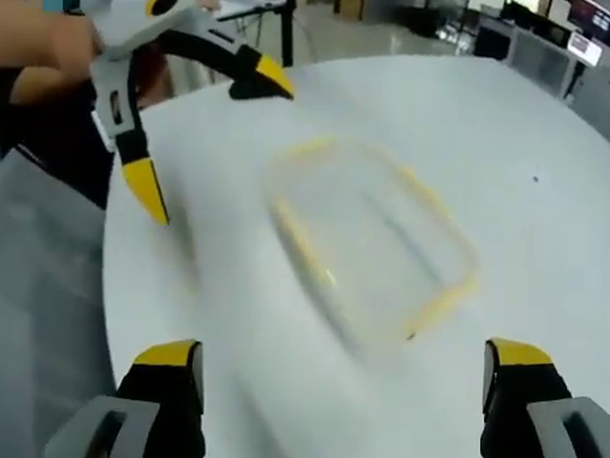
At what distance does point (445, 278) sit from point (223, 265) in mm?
211

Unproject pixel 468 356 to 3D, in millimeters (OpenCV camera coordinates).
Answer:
(136, 113, 190)

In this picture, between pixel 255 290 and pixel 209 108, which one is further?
pixel 209 108

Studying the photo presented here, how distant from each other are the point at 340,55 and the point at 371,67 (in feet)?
8.258

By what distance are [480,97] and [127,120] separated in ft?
2.131

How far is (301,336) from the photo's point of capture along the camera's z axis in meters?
0.215

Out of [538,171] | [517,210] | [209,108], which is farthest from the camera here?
[209,108]

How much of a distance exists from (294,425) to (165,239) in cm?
22.2

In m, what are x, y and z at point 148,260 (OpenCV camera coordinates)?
(-0.168, 0.035, 0.262)

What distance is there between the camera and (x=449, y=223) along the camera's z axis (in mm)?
275

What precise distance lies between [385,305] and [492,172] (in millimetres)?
266

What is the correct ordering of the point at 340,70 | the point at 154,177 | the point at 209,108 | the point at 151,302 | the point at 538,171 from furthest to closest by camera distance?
the point at 340,70, the point at 209,108, the point at 538,171, the point at 151,302, the point at 154,177

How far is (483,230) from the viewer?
0.267 meters

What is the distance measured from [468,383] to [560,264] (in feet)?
0.659

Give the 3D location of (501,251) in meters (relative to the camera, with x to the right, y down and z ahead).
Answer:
(0.213, 0.028, 0.248)

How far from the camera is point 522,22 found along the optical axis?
2.393 m

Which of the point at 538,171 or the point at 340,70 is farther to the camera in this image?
the point at 340,70

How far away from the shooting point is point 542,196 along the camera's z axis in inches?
11.64

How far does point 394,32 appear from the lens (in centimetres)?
340.0

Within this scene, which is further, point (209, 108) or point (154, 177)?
point (209, 108)

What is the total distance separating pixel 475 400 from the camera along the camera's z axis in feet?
0.539

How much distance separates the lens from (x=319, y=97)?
450 mm

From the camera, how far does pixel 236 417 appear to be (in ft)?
0.575
